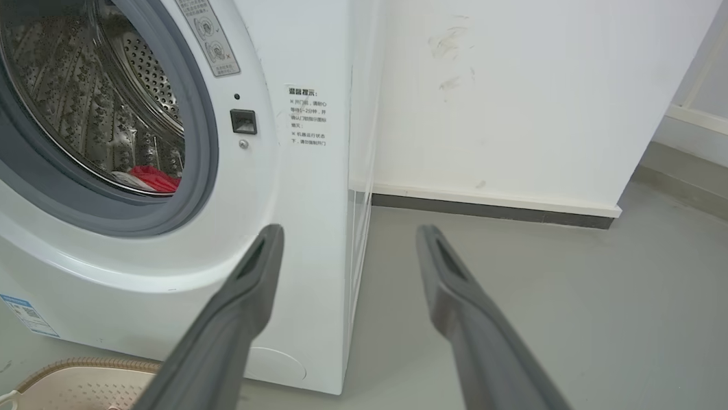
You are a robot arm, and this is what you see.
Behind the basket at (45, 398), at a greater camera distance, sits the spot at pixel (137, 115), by 28.4 cm.
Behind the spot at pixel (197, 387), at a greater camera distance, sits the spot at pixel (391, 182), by 92.0 cm.
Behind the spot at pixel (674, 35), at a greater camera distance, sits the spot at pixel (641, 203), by 38.6 cm.
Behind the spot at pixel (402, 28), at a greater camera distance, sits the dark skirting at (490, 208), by 22.3 cm.
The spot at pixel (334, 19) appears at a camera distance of 22.9 cm.
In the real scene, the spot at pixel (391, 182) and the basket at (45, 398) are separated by 83.4 cm, point to point.
